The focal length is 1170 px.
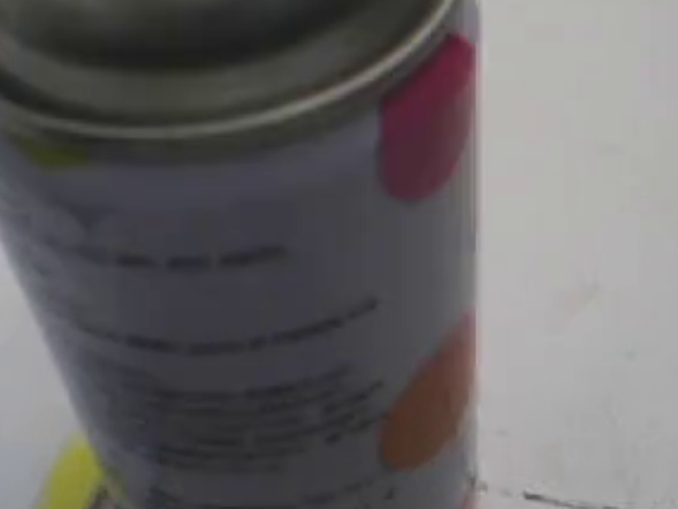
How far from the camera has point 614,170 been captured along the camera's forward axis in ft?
0.93

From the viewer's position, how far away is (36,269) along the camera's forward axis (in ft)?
0.43

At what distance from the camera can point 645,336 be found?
0.820 ft

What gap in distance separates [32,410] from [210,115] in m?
0.15

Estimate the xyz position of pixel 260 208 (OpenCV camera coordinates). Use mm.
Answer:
(-8, -5, 117)

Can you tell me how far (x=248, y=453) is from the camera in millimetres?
149

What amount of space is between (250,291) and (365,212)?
0.01m

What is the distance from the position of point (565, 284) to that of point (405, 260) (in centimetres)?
13.3

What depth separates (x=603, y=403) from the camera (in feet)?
0.79

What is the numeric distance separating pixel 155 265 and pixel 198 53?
2.4 cm

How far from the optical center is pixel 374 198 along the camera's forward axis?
0.407 feet

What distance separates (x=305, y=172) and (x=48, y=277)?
0.113 feet

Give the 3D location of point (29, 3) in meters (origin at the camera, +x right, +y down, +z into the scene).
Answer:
(-0.031, -0.025, 0.116)

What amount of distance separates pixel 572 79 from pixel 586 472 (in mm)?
117

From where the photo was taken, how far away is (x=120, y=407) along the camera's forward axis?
0.15m

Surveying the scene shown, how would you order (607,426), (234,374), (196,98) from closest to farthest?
(196,98), (234,374), (607,426)

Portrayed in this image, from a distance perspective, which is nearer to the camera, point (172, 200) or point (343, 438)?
point (172, 200)

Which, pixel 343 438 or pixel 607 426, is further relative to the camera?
pixel 607 426

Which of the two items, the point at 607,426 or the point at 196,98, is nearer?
the point at 196,98

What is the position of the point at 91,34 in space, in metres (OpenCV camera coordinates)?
(-0.024, -0.021, 0.113)

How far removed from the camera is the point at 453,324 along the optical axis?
6.17 inches

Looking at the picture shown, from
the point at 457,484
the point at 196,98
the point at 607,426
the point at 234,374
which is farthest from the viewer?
the point at 607,426

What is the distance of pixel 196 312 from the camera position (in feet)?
0.42
